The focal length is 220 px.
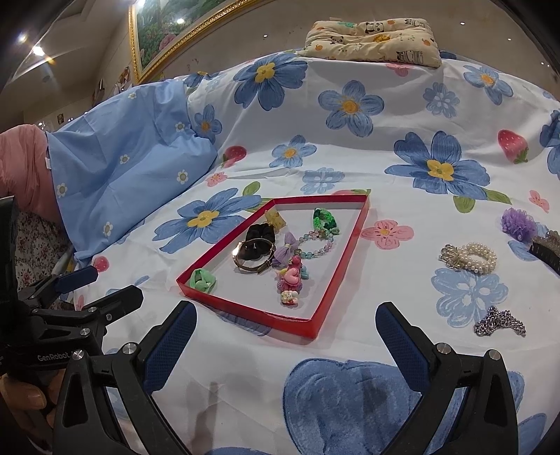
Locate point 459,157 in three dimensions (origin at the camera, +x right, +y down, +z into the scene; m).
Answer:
(0.469, -0.222, 0.406)

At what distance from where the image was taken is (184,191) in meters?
0.692

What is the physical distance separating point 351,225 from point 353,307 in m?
0.171

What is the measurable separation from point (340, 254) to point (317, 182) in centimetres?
28.9

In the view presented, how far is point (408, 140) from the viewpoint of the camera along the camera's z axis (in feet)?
1.522

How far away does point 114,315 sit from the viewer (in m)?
0.106

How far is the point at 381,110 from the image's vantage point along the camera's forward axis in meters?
0.471

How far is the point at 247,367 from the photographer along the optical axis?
0.146m

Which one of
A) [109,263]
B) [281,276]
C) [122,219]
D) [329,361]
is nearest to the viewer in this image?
[329,361]

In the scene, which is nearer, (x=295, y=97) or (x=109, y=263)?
(x=109, y=263)

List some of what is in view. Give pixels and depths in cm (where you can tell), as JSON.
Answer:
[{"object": "bead bracelet", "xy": [316, 245]}, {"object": "shallow red tray", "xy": [244, 313], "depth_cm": 21.4}, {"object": "light blue pillow", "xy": [122, 168], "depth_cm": 63.2}, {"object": "purple flower clip", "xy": [517, 222]}, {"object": "silver chain", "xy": [500, 323]}, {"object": "pearl bracelet", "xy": [470, 257]}]

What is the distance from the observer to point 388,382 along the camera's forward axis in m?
0.111

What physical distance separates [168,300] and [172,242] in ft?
0.841

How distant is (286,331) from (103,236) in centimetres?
63.3

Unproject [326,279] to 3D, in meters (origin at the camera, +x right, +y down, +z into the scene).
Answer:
(0.050, 0.048, 0.255)

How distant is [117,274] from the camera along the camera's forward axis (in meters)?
0.353

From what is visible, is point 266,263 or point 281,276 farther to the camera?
point 266,263

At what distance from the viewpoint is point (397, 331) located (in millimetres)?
81
